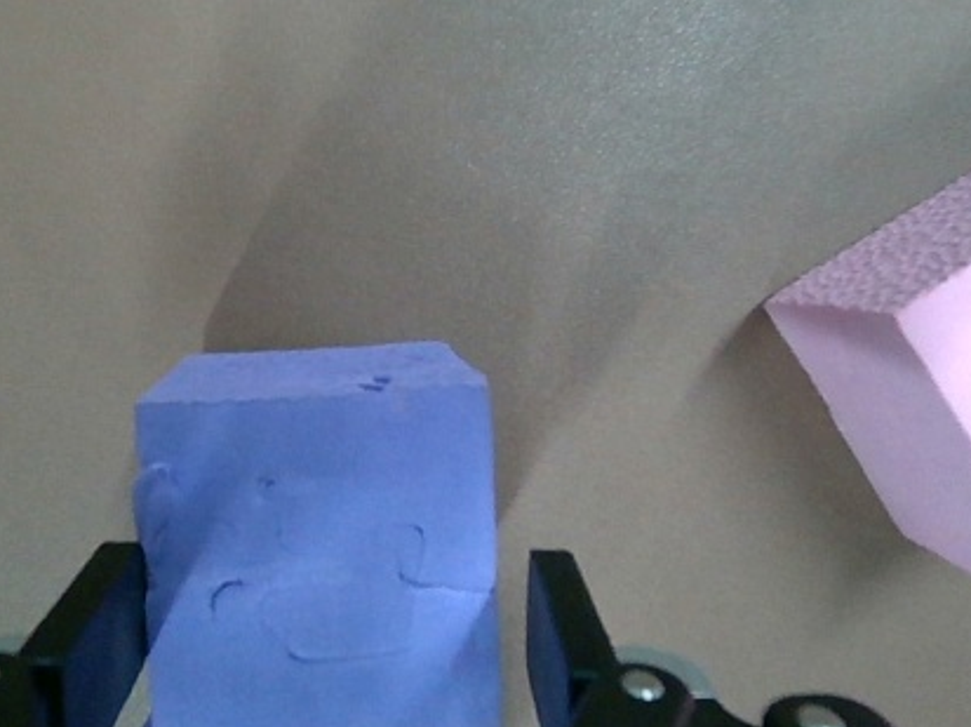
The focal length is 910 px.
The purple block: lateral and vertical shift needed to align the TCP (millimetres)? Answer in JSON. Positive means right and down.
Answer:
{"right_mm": -3, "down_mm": -14}
